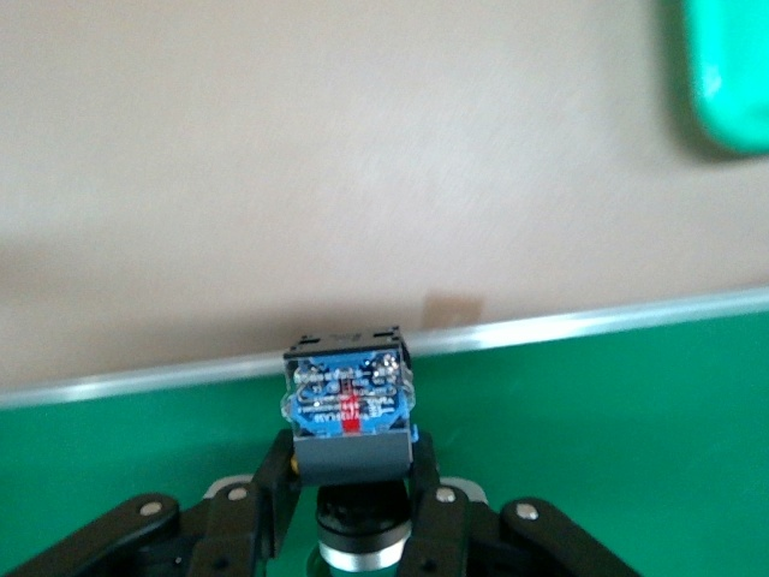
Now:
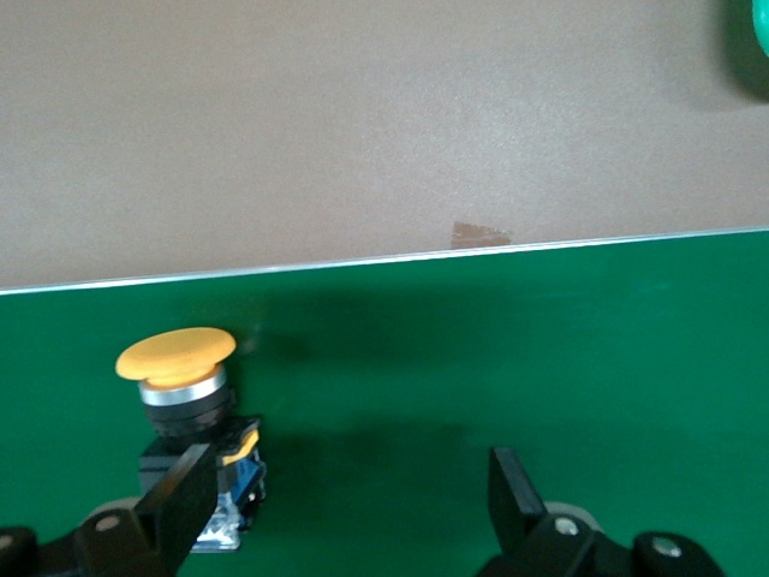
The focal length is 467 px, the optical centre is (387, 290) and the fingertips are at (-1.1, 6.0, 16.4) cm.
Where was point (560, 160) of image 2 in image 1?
[525, 229]
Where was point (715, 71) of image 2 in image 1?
[666, 135]
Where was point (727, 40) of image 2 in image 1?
[675, 103]
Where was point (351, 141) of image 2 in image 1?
[317, 215]
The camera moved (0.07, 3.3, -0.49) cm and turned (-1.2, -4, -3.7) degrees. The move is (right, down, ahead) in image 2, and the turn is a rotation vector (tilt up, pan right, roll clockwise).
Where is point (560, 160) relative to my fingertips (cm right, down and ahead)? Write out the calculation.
Match in image 1: (525, 229)
Lens distortion: small
With the camera's turn undone = (525, 229) rotated by (1.2, 4, 3.7) degrees = (566, 228)
Parallax in y = 228 − 160 = 68 px
Pixels from centre = 228 − 290 = -62 px
Depth = (focal length × move down − pixels from centre × move ahead) ÷ parallax = (467 × 3.3 − (-62) × (-0.49)) ÷ 68 = (1541.1 − 30.38) ÷ 68 = 1510.72 ÷ 68 = 22.2 cm
Right of the camera = (x − centre x) × depth ÷ focal length = (560 − 387) × 22.2 ÷ 467 = 8.2 cm
Down from the camera = (y − centre y) × depth ÷ focal length = (160 − 290) × 22.2 ÷ 467 = -6.2 cm
From the fingertips = (right, down, depth) − fingertips = (8.2, -6.2, 22.2) − (-1.1, 6.0, 16.4) = (9.3, -12.2, 5.8) cm
Between the fingers? no
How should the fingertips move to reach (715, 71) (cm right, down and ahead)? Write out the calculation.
Match in image 1: (666, 135)
Lens distortion: small
With the camera's turn undone = (666, 135) rotated by (1.2, 4, 3.7) degrees = (725, 137)
Parallax in y = 137 − 71 = 66 px
Pixels from centre = 137 − 290 = -153 px
Depth = (focal length × move down − pixels from centre × move ahead) ÷ parallax = (467 × 3.3 − (-153) × (-0.49)) ÷ 66 = (1541.1 − 74.97) ÷ 66 = 1466.13 ÷ 66 = 22.2 cm
Right of the camera ≈ 15.8 cm
Down from the camera ≈ -10.5 cm
From the fingertips = (right, down, depth) − fingertips = (15.8, -10.5, 22.2) − (-1.1, 6.0, 16.4) = (16.9, -16.5, 5.8) cm
Between the fingers? no
